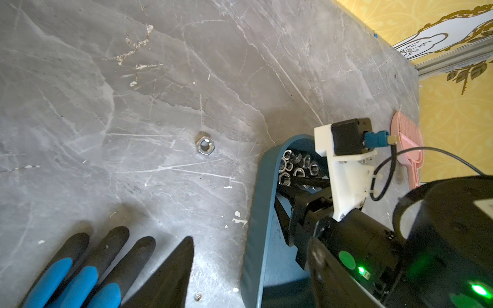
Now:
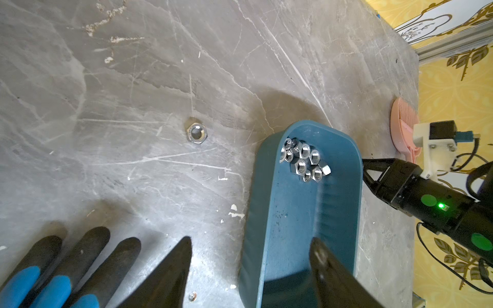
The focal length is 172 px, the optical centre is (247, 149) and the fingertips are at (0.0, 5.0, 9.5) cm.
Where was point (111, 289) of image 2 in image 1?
[131, 280]
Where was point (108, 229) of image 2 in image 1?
[128, 228]
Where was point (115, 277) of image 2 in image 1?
[134, 270]
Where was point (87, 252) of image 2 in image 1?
[111, 247]
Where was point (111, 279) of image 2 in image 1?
[131, 271]
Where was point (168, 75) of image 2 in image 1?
[182, 95]
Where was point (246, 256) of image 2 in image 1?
[248, 260]
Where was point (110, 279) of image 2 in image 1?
[130, 270]
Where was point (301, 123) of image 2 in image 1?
[299, 137]
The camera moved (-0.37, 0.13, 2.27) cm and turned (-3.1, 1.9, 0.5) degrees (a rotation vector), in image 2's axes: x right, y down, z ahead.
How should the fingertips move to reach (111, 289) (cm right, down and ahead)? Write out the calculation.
Same point in image 1: (131, 280)
Lens distortion: small
Corrected for the turn = (131, 280) rotated by (3.1, -1.9, -0.5) degrees = (128, 270)
Parallax in y = 270 - 289 = -19 px
Pixels from centre = 270 - 149 = 121 px
Depth = (focal length · move down - pixels from centre · move ahead) / parallax = (172 · 0.13 - 121 · 2.27) / (-19) = (22.36 - 274.67) / (-19) = -252.31 / (-19) = 13.3 cm
Right of the camera ≈ -10.6 cm
Down from the camera ≈ 10.2 cm
From the fingertips = (right, down, depth) - fingertips = (-10.6, 10.2, 13.3) - (0.0, 5.0, 9.5) = (-10.6, 5.2, 3.8) cm
Would closing now pinch that exact spot? no
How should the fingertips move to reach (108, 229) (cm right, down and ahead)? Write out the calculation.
Same point in image 1: (128, 228)
Lens distortion: small
Corrected for the turn = (128, 228) rotated by (3.1, -1.9, -0.5) degrees = (123, 220)
Parallax in x = 123 - 108 = 15 px
Pixels from centre = 123 - 247 = -124 px
Depth = (focal length · move right - pixels from centre · move ahead) / parallax = (172 · (-0.37) - (-124) · 2.27) / 15 = (-63.64 - (-281.48)) / 15 = 217.84 / 15 = 14.5 cm
Right of the camera ≈ -11.7 cm
Down from the camera ≈ 6.3 cm
From the fingertips = (right, down, depth) - fingertips = (-11.7, 6.3, 14.5) - (0.0, 5.0, 9.5) = (-11.7, 1.3, 5.0) cm
Would closing now pinch that exact spot? no
